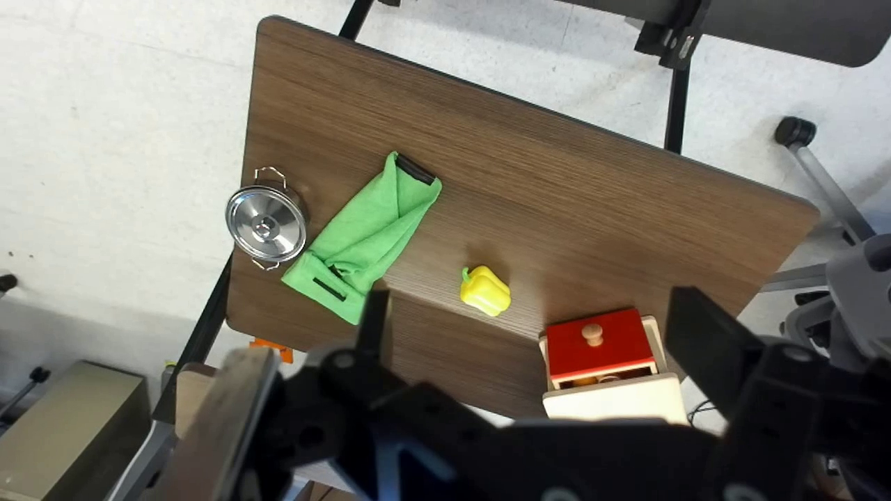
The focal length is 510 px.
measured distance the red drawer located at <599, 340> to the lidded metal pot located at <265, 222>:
424 mm.
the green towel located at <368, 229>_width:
90 mm.
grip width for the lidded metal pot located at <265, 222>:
99 mm.
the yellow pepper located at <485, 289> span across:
49 mm.
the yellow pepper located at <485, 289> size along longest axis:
69 mm.
